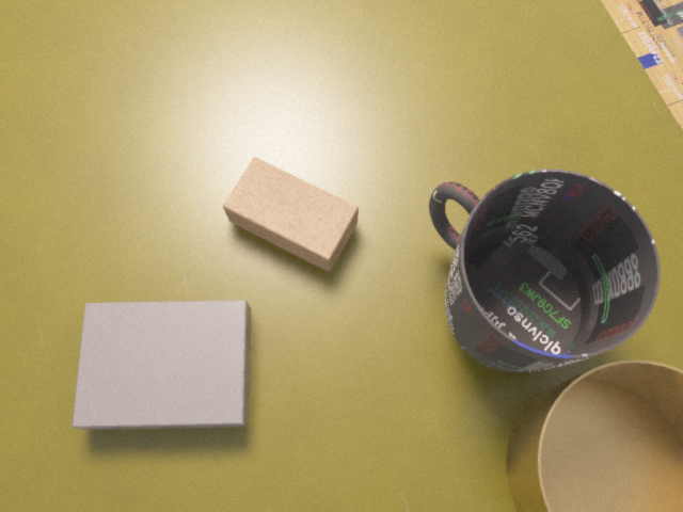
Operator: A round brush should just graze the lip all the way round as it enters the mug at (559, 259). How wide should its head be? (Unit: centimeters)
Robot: 9.7
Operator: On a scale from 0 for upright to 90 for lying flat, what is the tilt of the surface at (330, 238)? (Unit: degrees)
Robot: 90
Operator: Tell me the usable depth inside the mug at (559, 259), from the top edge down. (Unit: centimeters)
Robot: 9.2
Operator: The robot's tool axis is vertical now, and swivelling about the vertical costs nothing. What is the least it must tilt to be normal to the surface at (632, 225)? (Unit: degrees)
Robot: 89
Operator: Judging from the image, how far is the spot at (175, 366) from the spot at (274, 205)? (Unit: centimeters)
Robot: 11.6
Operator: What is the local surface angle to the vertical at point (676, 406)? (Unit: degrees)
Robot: 1
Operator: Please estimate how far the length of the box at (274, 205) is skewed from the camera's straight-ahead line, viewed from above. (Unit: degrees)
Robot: 62
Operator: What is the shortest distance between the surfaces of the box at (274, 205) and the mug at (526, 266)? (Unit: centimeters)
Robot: 4.6
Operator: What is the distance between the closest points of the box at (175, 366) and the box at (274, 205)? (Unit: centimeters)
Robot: 4.5
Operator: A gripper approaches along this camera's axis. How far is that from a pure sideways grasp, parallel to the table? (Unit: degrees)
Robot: 72
